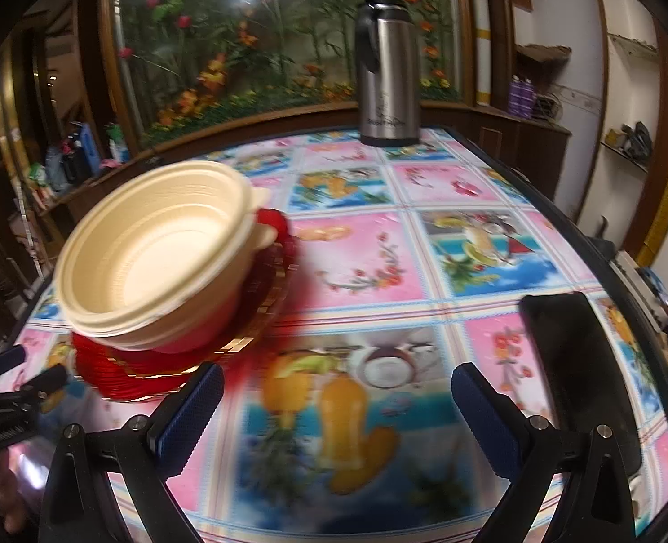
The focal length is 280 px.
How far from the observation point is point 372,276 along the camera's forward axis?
0.22 metres

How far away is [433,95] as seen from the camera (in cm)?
110.6

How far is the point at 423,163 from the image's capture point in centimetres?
40.7

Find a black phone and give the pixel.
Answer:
(571,370)

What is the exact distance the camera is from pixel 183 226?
198 mm

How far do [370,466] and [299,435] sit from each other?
0.04 m

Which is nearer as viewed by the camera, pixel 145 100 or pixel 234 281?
pixel 234 281

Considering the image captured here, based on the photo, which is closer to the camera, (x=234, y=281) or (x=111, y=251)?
(x=234, y=281)

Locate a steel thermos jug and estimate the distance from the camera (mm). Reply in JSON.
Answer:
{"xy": [387, 73], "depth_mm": 388}

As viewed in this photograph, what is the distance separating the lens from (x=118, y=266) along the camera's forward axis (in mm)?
169

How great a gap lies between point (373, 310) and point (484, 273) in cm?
10.5

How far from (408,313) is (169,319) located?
15.3 centimetres

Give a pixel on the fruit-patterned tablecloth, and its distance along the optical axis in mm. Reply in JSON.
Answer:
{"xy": [360, 261], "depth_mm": 239}

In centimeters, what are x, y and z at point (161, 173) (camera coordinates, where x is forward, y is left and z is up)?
(18.2, 13.9, 8.0)

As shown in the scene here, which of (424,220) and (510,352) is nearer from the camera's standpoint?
(510,352)

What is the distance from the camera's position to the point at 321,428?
0.14 meters

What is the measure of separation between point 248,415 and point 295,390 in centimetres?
3.4

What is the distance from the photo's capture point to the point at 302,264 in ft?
0.80

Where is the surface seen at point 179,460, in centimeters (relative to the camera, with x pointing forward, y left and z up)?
(5.9, 4.7, -5.6)

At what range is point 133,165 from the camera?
1.16 meters
